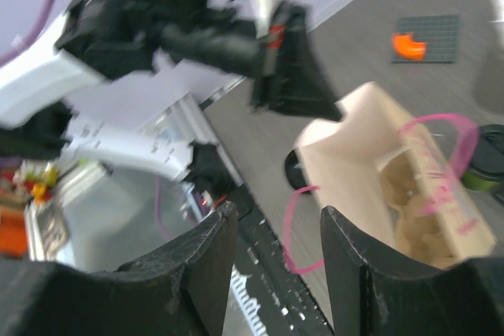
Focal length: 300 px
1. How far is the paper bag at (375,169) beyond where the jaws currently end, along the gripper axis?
0.263 meters
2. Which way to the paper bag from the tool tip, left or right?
right
